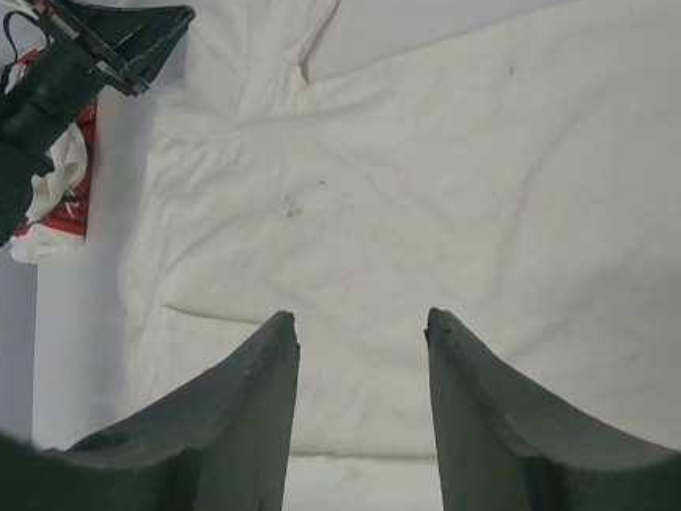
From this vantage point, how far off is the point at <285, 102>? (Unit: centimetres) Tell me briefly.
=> Approximately 50.0 centimeters.
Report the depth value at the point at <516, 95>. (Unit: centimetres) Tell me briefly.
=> About 35.5 centimeters from the camera.
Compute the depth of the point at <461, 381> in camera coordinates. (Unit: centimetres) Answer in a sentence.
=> That's 9.8 centimeters.
